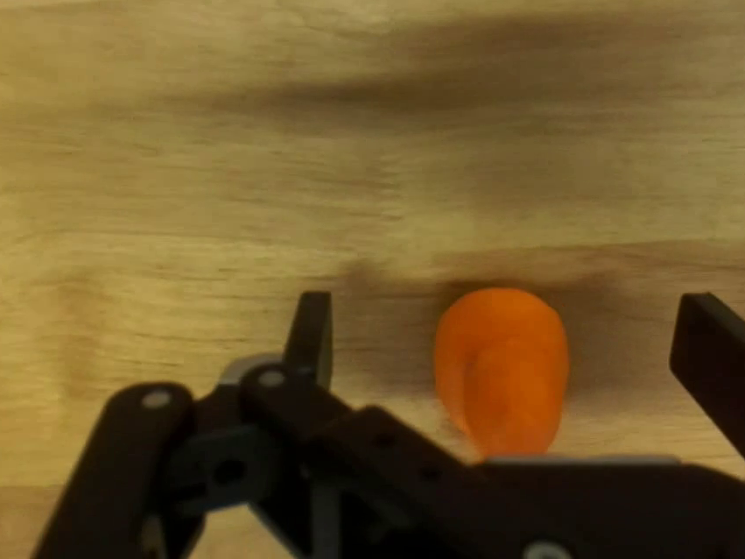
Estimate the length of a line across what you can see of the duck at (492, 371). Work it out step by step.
Actual size ≈ 3.5 cm
Endpoints: (434, 375), (569, 368)
Apparent size = sqrt((569 - 434)^2 + (375 - 368)^2) = 135 px
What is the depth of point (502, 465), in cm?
9.5
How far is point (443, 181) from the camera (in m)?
0.180
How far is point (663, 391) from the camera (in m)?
0.192
